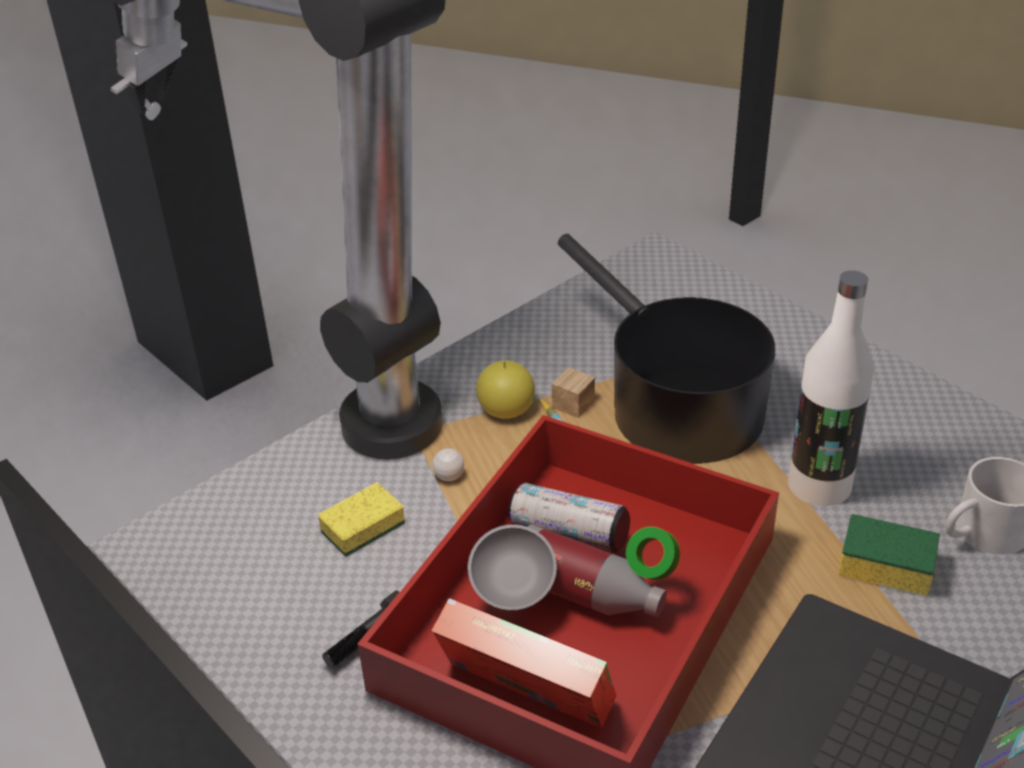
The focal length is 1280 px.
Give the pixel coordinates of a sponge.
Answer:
(889, 554)

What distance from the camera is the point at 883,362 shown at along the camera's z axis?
5.682 feet

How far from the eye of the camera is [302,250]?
3.65 m

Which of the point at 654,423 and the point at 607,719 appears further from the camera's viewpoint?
the point at 654,423

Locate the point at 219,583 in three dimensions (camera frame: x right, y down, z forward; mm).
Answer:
(-333, 227, 1453)

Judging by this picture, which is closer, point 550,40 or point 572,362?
point 572,362

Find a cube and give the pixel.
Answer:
[573,392]

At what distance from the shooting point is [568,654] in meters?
1.24

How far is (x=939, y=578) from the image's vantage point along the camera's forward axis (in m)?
1.43

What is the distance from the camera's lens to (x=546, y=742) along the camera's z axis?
121.3cm

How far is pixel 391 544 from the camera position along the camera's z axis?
149.3 cm

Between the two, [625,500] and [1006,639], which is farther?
[625,500]

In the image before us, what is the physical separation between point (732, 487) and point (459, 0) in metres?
3.47

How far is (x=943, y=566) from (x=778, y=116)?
9.830 ft

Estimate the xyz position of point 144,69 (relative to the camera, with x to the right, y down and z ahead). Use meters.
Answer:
(-0.461, -0.394, 1.599)

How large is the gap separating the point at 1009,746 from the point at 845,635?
21.7 centimetres

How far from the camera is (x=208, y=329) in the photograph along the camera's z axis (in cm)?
302.9

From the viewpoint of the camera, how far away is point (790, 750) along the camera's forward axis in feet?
4.08

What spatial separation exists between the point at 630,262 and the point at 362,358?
22.82 inches
